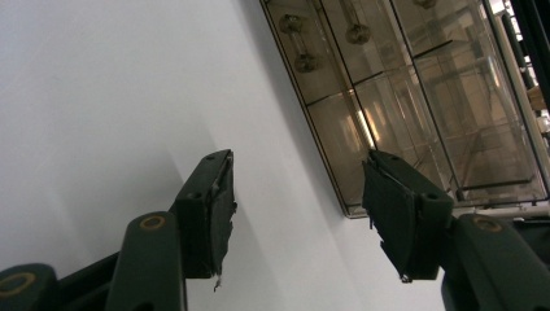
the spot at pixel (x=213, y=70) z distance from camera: 145 mm
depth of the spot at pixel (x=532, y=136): 123 mm
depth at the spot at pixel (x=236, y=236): 132 mm
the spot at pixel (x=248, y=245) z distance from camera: 136 mm
